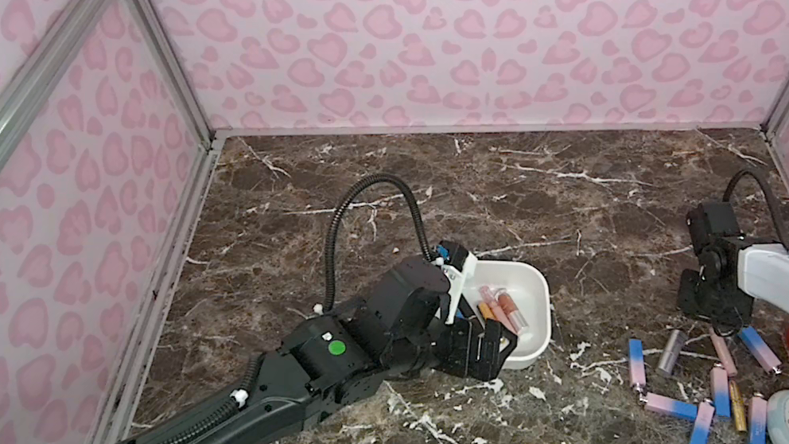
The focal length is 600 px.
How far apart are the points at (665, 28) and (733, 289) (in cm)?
58.0
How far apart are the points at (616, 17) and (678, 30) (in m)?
0.122
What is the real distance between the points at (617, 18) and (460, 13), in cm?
28.7
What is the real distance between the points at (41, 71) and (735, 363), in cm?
105.6
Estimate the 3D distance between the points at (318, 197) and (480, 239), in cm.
32.3
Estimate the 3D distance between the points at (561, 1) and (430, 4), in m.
0.234
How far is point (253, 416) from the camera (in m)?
0.484
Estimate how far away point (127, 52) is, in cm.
102.1
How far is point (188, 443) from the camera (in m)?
0.455
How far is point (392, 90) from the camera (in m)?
1.201
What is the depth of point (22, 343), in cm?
77.8
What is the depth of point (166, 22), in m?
1.076
